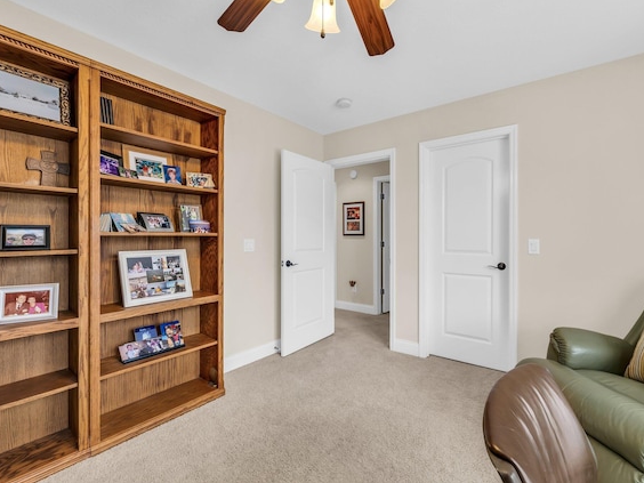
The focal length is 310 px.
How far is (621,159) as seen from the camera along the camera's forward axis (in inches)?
83.7

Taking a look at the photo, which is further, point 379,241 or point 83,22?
point 379,241

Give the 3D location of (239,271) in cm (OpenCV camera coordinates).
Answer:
(-75, 27, 291)

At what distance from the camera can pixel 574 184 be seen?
90.4 inches

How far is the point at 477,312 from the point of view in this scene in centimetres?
283

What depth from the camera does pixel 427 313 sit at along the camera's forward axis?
10.1 ft

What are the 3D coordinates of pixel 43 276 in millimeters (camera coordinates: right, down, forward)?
(-1600, 203, 1882)

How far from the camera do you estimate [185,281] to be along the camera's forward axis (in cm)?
234

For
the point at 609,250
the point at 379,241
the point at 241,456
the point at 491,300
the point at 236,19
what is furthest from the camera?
the point at 379,241

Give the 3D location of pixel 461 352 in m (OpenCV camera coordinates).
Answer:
(1.33, 1.05, 2.93)

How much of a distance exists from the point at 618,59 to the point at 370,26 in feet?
6.76

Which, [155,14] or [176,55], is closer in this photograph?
[155,14]

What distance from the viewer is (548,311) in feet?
7.89

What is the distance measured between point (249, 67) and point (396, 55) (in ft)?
3.57

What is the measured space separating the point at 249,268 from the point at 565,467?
8.63 ft

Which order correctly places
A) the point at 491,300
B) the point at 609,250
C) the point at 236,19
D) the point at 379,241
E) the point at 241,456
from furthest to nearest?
the point at 379,241
the point at 491,300
the point at 609,250
the point at 241,456
the point at 236,19

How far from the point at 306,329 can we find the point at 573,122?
2982 millimetres

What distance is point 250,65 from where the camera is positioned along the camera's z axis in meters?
2.34

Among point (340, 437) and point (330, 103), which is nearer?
point (340, 437)

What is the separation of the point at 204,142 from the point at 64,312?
1.49 meters

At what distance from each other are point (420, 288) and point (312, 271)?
115cm

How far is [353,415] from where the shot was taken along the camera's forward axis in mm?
2091

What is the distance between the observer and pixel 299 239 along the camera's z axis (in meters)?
3.29
